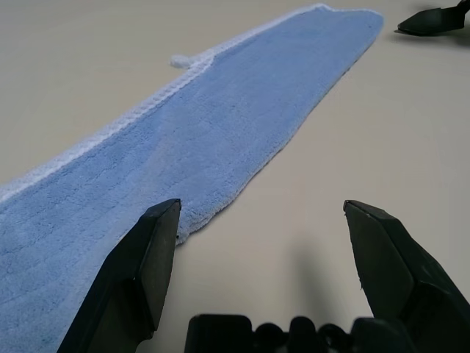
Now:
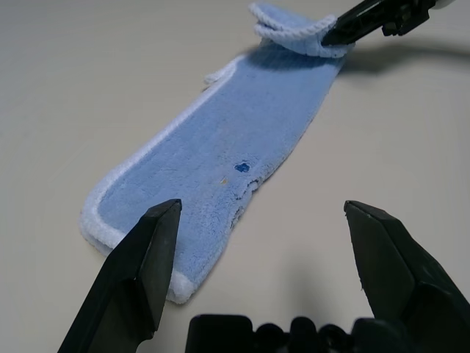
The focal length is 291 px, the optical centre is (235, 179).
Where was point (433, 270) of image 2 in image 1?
on the gripper
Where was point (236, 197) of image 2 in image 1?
moved
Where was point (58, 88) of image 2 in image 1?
[97, 36]
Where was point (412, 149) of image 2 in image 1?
[465, 149]
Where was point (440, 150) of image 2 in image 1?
out of view
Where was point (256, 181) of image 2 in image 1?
moved
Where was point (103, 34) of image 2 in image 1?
out of view
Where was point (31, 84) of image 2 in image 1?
[71, 29]
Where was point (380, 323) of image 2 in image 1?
on the gripper
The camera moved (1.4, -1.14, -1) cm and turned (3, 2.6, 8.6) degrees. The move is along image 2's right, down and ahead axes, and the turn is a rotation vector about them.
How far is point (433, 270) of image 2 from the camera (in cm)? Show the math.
In image 1: it moves with the camera, so can't triangulate
Estimated depth ≈ 7.5 cm
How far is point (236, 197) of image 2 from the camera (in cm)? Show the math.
In image 1: it moved, so can't triangulate
Estimated depth ≈ 19.0 cm
